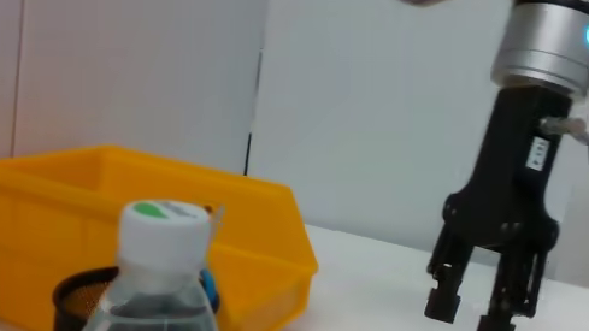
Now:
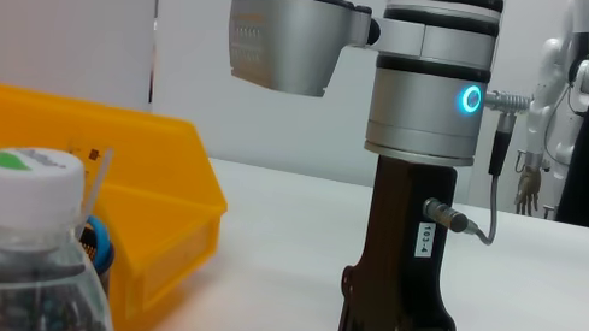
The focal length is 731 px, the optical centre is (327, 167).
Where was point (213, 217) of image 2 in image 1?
[305, 276]
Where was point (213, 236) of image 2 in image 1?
[304, 296]
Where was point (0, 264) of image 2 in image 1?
[135, 300]
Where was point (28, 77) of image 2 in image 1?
[143, 141]
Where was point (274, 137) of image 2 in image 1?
[362, 205]
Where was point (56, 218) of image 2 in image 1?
[185, 262]
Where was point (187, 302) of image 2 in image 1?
out of view
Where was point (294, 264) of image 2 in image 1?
[379, 328]
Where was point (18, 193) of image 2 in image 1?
[157, 238]
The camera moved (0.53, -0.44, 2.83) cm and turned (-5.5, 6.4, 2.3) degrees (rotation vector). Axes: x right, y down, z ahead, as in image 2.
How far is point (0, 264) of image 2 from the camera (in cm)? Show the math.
Match in image 1: (135, 300)
Lens distortion: small
With the camera's turn undone = (135, 300) rotated by (5.5, -6.4, -2.3) degrees = (52, 241)
Parallax in x = 52 - 0 = 52 px
Pixels from centre = 52 - 327 = -275 px
Depth = (focal length * move right - pixels from centre * move ahead) / parallax = (731 * 0.53 - (-275) * 2.83) / 52 = (387.43 - (-778.25)) / 52 = 1165.68 / 52 = 22.4 cm
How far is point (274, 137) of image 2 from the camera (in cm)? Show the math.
Match in image 1: (362, 205)
Lens distortion: small
With the camera's turn undone = (362, 205) rotated by (5.5, -6.4, -2.3) degrees = (280, 135)
Parallax in x = 280 - 274 = 6 px, too small to triangulate
Depth by eye: about 89.7 cm
